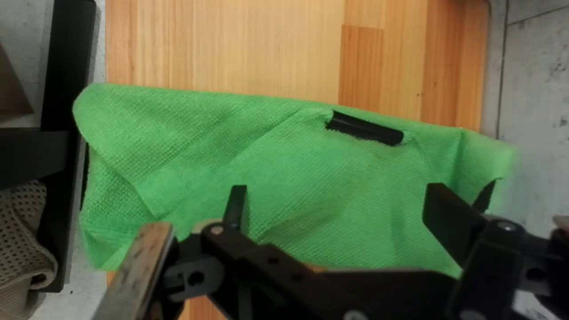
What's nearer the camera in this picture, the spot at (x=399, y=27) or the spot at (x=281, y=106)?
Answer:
The spot at (x=281, y=106)
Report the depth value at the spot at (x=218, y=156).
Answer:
19.6 centimetres
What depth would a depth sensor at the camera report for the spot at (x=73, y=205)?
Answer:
67.7 centimetres
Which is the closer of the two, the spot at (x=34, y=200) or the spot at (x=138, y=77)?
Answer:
The spot at (x=138, y=77)
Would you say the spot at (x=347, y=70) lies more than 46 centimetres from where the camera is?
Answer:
Nope
